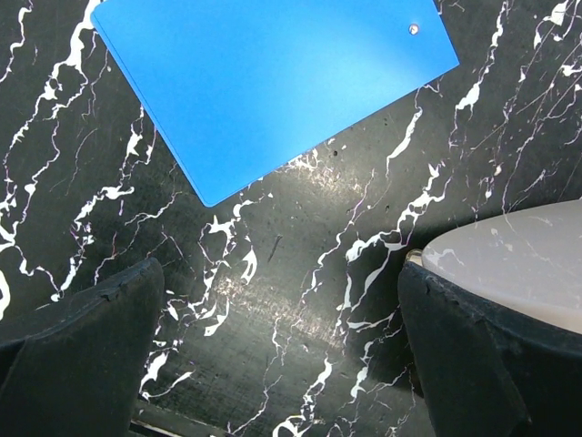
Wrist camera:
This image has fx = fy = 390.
> What about the blue clipboard near (256, 75), within 50 centimeters of the jaw tips? Yes or no?
Yes
